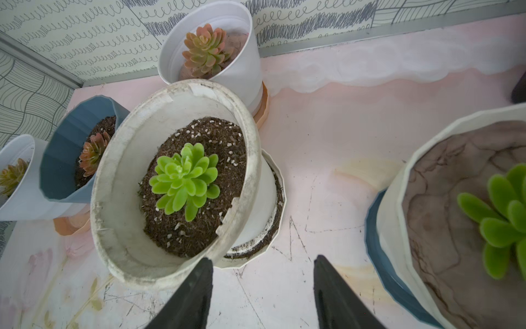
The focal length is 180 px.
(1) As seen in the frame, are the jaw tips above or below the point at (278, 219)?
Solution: Below.
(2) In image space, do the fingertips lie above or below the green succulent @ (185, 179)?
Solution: Below.
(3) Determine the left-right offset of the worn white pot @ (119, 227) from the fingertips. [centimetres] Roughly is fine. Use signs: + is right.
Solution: -13
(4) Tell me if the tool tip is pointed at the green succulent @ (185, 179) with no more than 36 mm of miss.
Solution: Nope.
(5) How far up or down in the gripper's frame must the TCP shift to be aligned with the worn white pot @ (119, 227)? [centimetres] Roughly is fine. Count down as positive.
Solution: 4
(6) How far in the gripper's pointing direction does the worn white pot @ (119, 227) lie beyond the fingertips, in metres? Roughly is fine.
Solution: 0.06
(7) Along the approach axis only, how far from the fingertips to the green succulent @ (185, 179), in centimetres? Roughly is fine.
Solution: 8
